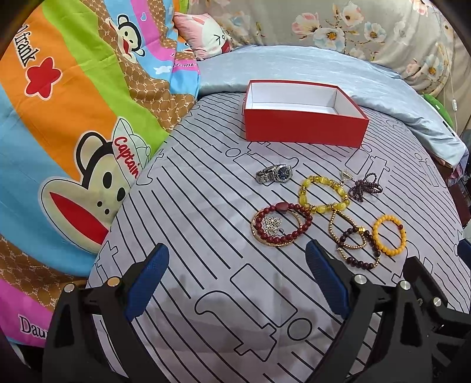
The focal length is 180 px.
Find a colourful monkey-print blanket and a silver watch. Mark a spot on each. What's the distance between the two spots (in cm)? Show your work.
Colourful monkey-print blanket: pixel (99, 79), depth ≈ 20.5 cm
Silver watch: pixel (280, 173), depth ≈ 25.3 cm
Offset in the image plane ≈ 35.3 cm
Depth offset = 25.3 - 20.5 = 4.8 cm
Total distance = √(offset in the image plane² + depth offset²) = √(35.3² + 4.8²) = 35.6 cm
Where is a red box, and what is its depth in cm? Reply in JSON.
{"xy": [282, 110], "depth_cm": 26.4}
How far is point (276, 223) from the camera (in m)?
0.216
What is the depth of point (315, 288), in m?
0.160
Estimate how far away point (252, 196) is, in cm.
24.6
